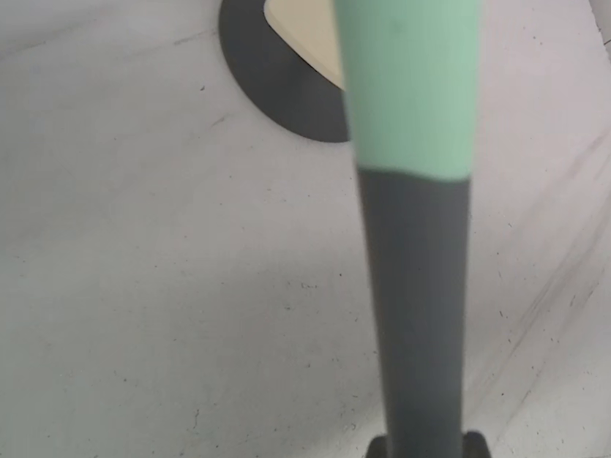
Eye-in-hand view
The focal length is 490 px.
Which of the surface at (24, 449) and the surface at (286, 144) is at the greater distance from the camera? The surface at (286, 144).
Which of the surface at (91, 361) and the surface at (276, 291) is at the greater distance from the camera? The surface at (276, 291).
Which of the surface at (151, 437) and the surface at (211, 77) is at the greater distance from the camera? The surface at (211, 77).
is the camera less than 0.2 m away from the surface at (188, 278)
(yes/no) No.
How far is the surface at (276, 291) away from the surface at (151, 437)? Approx. 0.090 m.
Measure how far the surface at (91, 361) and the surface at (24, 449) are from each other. Approx. 0.037 m.
